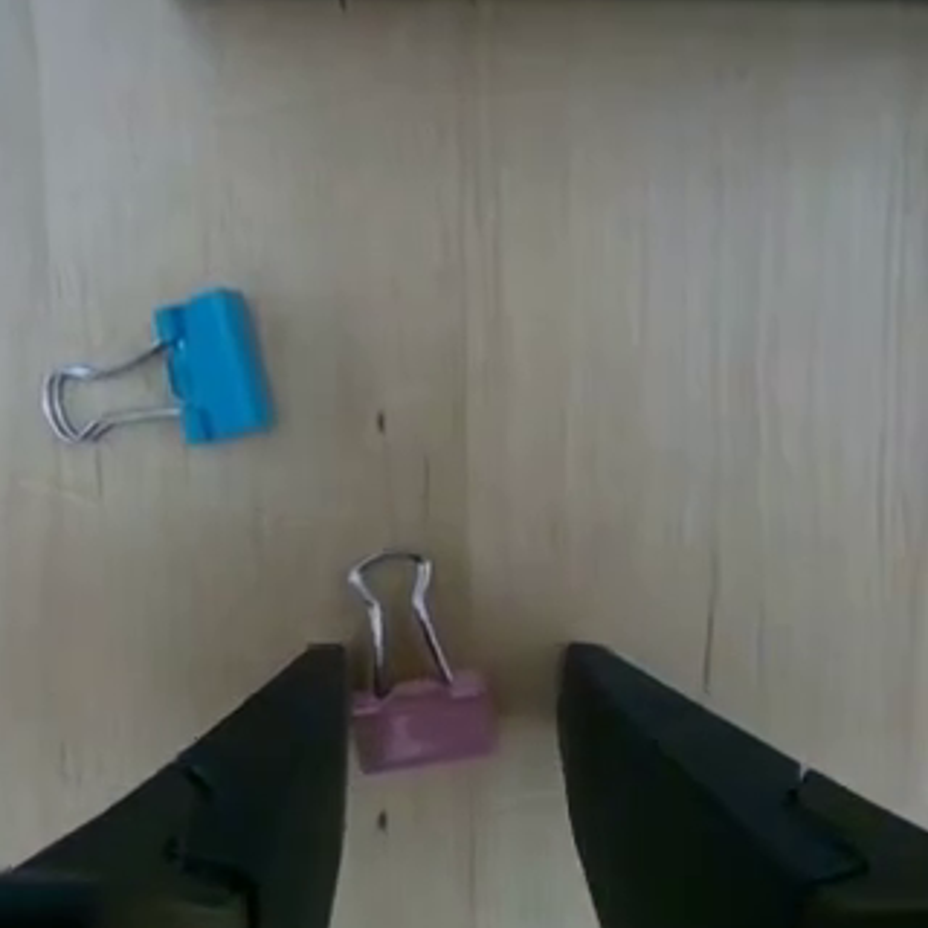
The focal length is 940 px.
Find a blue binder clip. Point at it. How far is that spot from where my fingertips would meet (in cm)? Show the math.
Where the fingertips would meet: pixel (432, 692), depth ≈ 11.0 cm
Blue binder clip: pixel (204, 329), depth ≈ 9.2 cm
Ahead = object depth − fingertip depth = 9.2 − 11.0 = -1.8 cm
Right of the fingertips ≈ -2.4 cm
Down from the fingertips ≈ -3.9 cm
Straight-line distance = √(ahead² + right² + down²) = √((-1.8)² + (-2.4)² + (-3.9)²) = 4.9 cm
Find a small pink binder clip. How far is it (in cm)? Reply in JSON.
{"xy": [424, 720], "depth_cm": 9.6}
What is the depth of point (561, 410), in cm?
9.4
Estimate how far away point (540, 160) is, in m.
0.090
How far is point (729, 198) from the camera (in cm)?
9.0
